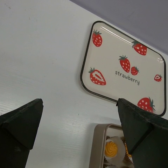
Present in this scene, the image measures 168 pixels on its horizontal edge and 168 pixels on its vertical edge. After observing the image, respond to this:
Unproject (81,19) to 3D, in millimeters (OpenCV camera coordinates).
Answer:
(-8, -216, 459)

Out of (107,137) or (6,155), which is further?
(107,137)

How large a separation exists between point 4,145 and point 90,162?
315 mm

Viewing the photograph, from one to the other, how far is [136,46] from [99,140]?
0.386 meters

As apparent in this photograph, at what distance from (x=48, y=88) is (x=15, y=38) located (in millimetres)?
155

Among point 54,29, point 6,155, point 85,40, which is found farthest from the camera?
point 85,40

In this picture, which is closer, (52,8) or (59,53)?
(59,53)

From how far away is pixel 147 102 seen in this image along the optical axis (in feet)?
1.580

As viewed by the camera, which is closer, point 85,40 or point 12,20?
point 12,20

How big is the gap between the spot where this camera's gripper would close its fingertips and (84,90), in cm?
24.6

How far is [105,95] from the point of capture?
16.40 inches

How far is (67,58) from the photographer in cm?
39.9

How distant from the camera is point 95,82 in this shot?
415 millimetres

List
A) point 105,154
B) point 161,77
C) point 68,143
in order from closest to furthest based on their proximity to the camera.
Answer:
point 68,143 < point 105,154 < point 161,77

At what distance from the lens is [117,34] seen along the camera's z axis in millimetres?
502

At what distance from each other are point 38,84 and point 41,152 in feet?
0.528

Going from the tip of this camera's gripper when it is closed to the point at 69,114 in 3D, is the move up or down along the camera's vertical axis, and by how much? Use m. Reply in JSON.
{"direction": "down", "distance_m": 0.063}

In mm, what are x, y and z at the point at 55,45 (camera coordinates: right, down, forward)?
(-82, -110, 394)

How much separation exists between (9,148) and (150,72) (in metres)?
0.549

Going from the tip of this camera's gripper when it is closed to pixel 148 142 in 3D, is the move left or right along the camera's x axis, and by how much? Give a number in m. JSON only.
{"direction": "right", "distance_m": 0.042}

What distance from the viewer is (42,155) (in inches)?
12.12

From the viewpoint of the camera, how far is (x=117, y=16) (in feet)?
1.608

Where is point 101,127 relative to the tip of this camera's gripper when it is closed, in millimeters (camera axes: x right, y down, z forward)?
(50, 94, 199)

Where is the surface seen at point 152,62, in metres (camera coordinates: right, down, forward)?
(0.279, -0.087, 0.551)

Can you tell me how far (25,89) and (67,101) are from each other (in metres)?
0.107

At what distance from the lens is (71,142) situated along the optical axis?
342mm

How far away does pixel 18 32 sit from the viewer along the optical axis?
360 mm
